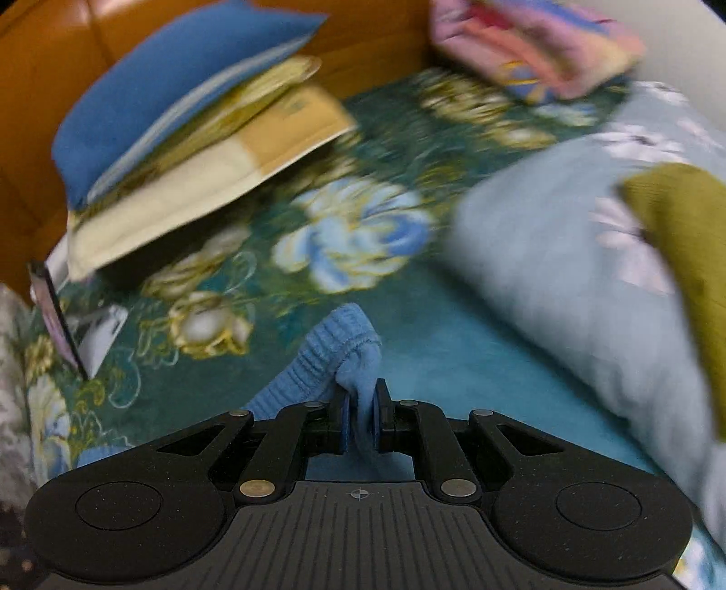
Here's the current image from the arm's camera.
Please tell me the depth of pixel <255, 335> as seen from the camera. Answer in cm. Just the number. 35.9
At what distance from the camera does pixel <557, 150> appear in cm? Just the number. 35.3
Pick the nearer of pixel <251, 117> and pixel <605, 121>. pixel <251, 117>
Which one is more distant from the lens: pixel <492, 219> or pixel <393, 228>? pixel <393, 228>
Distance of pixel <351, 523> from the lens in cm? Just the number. 4.8
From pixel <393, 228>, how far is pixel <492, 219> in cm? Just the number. 15.0
